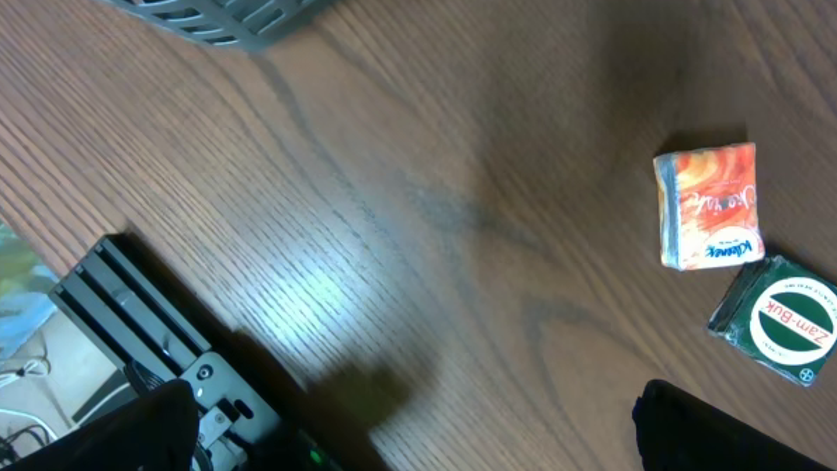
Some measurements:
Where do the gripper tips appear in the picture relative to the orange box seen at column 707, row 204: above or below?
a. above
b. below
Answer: b
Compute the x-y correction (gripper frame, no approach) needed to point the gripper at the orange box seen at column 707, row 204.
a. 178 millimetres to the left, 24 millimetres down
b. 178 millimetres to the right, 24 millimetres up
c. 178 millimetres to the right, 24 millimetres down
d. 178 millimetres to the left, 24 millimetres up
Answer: c
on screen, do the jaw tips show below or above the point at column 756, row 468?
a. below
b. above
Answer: b
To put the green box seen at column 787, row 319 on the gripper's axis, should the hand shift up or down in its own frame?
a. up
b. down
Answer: b
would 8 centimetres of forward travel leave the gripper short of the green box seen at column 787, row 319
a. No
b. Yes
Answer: b
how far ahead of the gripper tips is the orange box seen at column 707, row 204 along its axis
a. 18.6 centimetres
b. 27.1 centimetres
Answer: a
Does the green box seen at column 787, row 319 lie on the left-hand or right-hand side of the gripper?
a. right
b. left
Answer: a
